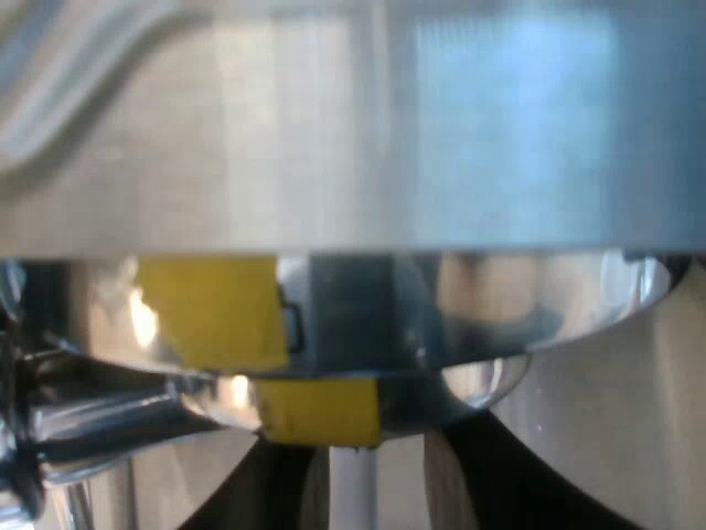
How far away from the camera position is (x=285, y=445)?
0.084m

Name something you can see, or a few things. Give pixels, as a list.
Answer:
- shiny metal holder (462, 331)

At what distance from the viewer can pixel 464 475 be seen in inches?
3.03
